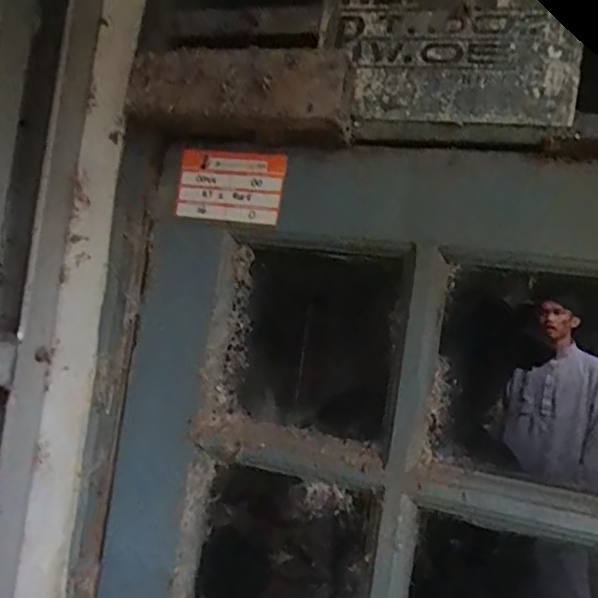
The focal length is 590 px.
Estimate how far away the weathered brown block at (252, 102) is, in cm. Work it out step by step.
Endpoints: (128, 92), (352, 97)
True size ≈ 18.1 cm
Size in the image = sqrt((352 - 128)^2 + (97 - 92)^2) = 224 px
Distance = focal length * true size / size in the image = 590 * 18.1 / 224 = 47.7 cm
